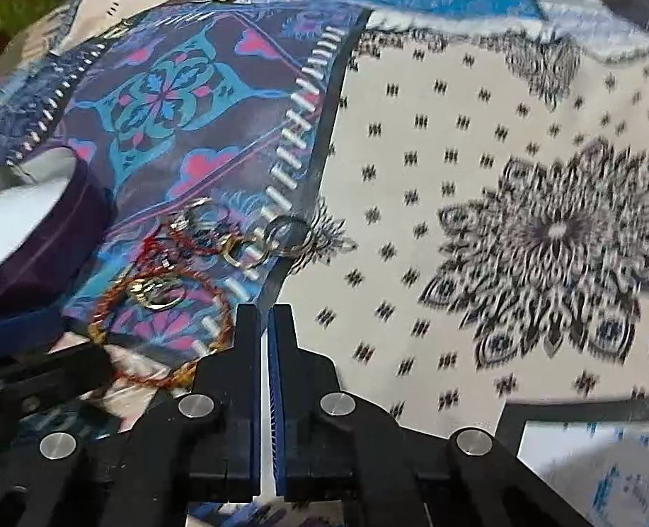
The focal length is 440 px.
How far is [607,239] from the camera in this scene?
0.399 feet

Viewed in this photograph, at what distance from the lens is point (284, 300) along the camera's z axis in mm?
171

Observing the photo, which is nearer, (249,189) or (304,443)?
(304,443)

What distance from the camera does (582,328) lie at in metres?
0.111

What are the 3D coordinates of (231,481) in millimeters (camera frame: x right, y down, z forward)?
(-14, 37, 66)

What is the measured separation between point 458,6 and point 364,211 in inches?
11.08

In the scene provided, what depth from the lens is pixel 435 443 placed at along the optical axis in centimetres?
7.7

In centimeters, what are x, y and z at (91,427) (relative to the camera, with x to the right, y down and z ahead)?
(-8.5, 6.6, 14.1)

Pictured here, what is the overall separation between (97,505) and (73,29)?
0.616m

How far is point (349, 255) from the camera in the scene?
0.182 meters

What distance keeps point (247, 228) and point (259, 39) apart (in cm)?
12.7

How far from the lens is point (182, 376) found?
5.89 inches

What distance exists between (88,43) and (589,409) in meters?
0.408

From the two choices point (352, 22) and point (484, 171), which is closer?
point (484, 171)

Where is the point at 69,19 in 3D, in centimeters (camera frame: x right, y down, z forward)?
(-35.8, -34.7, 47.5)

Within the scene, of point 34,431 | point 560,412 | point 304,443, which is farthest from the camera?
point 34,431

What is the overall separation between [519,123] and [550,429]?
5.64 inches

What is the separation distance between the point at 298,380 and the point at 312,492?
0.027 meters

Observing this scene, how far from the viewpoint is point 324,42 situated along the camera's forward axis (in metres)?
0.230

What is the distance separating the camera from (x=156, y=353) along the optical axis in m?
0.159

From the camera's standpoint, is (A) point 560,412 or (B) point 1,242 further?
(B) point 1,242

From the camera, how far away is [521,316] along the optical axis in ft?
0.425

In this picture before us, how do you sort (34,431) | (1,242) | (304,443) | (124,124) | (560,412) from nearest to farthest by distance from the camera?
(304,443) < (560,412) < (34,431) < (1,242) < (124,124)
